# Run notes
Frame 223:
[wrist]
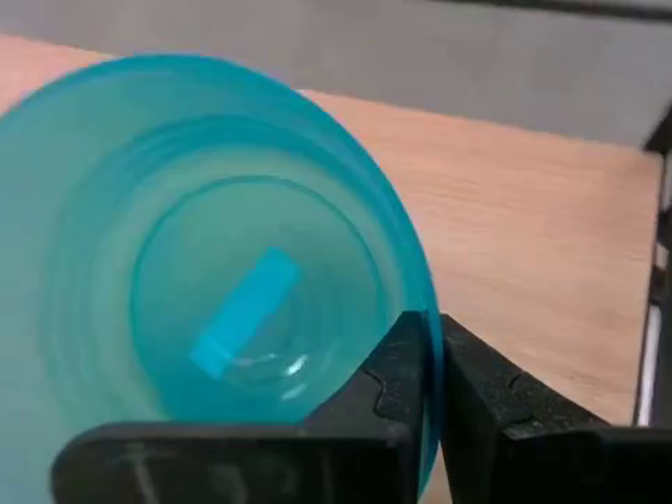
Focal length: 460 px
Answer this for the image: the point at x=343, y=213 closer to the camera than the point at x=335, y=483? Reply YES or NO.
NO.
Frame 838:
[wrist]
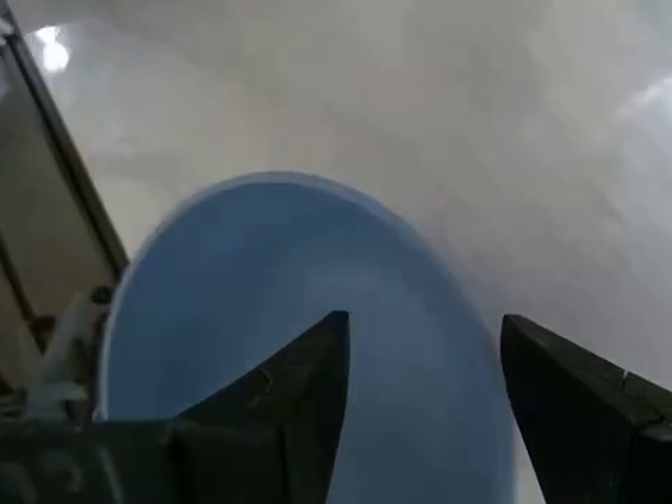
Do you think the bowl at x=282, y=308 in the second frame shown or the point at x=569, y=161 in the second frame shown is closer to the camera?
The point at x=569, y=161 in the second frame shown.
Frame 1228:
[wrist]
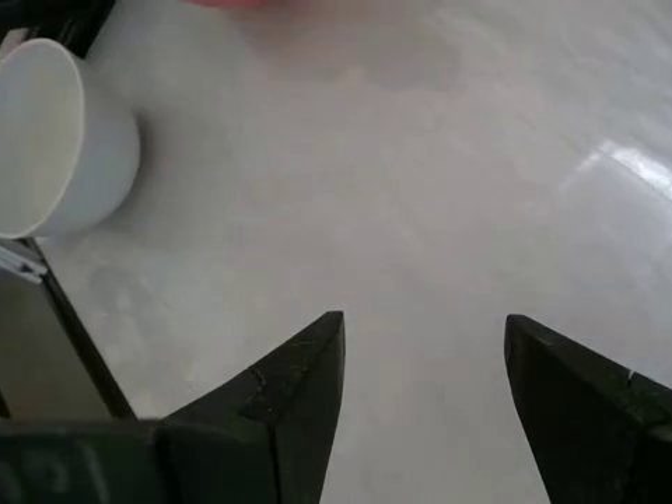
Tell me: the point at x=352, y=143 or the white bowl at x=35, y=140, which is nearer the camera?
The point at x=352, y=143.
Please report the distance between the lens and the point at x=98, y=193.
14.0 inches.
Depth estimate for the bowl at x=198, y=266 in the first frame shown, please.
5.6 inches.
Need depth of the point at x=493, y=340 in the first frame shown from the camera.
4.8 inches.
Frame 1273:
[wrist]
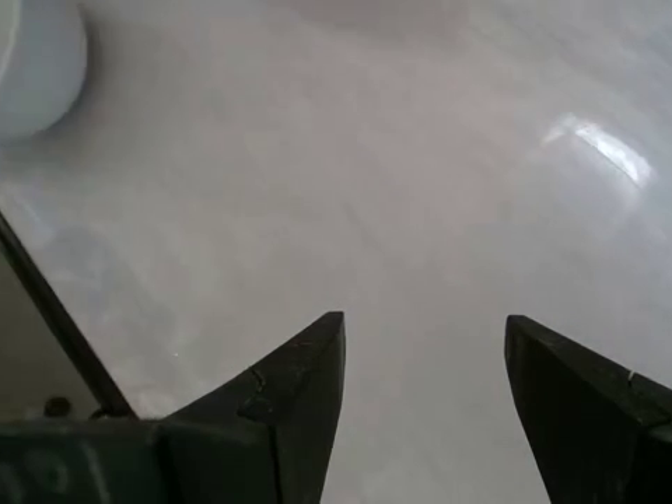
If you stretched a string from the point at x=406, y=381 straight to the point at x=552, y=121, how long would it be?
6.2 inches.
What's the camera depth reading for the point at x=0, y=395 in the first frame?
5.0 inches.
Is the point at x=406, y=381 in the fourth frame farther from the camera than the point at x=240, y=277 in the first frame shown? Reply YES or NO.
YES.
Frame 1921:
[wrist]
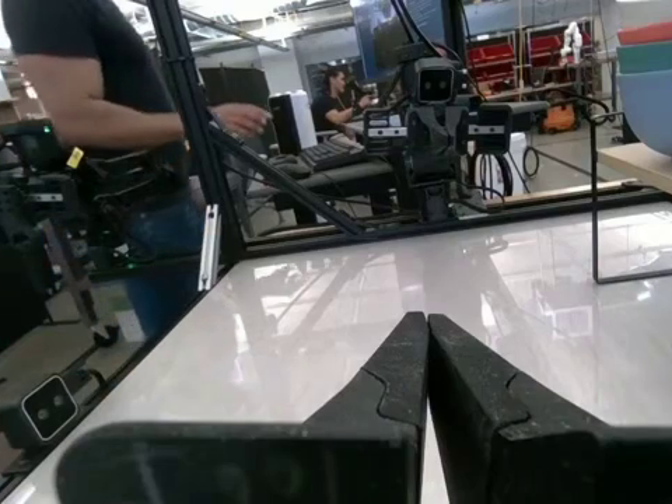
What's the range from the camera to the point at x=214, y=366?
20.6 inches.
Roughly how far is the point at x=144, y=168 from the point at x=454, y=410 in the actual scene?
37.0 inches.
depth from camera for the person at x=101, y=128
34.1 inches.
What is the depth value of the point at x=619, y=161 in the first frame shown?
5.3 inches.
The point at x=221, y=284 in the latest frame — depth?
30.7 inches.
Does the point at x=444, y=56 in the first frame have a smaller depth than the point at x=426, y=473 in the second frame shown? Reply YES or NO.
NO.
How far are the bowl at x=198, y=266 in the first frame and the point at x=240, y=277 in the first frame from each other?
0.5 inches.
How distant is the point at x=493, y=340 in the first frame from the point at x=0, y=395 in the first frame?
5.2 inches.
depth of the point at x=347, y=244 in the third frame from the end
11.5 inches.
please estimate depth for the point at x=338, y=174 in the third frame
11.9 inches.
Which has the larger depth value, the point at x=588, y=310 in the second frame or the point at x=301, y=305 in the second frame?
The point at x=301, y=305 in the second frame.
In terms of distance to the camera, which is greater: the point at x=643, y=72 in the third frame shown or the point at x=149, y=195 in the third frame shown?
The point at x=149, y=195 in the third frame shown.
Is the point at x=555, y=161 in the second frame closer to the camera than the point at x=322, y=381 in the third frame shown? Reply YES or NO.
NO.
